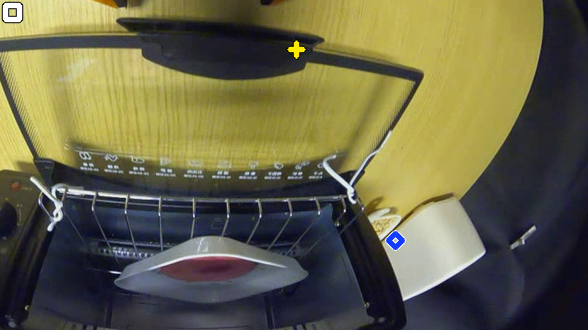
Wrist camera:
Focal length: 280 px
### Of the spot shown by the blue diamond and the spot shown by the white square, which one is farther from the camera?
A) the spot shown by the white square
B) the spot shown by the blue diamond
B) the spot shown by the blue diamond

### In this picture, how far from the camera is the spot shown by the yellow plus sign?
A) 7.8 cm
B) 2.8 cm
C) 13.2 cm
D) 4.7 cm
C) 13.2 cm

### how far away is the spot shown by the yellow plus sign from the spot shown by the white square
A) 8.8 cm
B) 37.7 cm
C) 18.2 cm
C) 18.2 cm

